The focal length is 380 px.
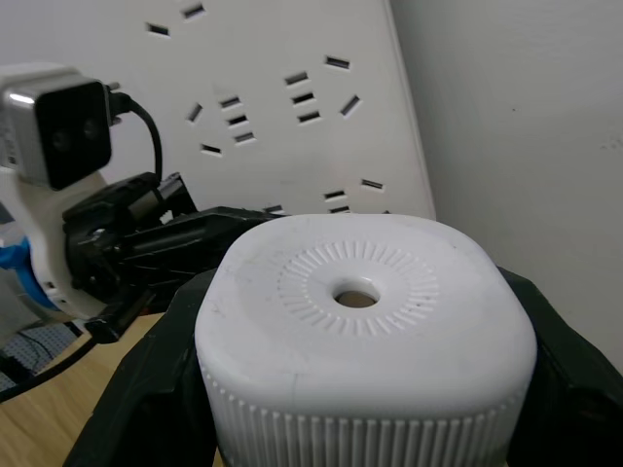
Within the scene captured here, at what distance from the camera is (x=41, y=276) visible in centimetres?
14.8

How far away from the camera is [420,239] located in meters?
0.085

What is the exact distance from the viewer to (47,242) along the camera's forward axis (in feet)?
0.482

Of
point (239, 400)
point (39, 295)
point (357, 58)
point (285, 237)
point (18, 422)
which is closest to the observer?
point (239, 400)

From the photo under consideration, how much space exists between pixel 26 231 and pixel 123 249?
3.5 cm

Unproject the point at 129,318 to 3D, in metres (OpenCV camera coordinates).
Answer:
(-0.075, 0.035, 0.154)

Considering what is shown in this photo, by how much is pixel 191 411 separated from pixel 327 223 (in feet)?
0.163

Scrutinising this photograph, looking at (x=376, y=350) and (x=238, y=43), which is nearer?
(x=376, y=350)

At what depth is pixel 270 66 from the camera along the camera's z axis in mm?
148

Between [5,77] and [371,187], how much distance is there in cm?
13.6

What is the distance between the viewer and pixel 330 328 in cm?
6.4

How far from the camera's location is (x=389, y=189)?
15.8 centimetres

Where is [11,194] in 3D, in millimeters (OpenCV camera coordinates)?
(-112, -14, 139)

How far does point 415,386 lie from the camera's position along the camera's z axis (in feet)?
0.188

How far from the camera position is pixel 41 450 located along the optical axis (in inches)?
16.18

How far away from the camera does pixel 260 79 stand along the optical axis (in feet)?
0.501

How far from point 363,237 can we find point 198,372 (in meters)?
0.045

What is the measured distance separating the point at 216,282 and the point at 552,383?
60 mm

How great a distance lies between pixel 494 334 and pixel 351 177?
0.108 m

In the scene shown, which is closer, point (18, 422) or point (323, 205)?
point (323, 205)

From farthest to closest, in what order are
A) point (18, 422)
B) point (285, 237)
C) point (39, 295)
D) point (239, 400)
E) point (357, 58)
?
point (18, 422) → point (39, 295) → point (357, 58) → point (285, 237) → point (239, 400)

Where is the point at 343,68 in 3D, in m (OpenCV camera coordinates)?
(0.011, -0.059, 0.136)

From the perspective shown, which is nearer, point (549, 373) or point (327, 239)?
point (549, 373)
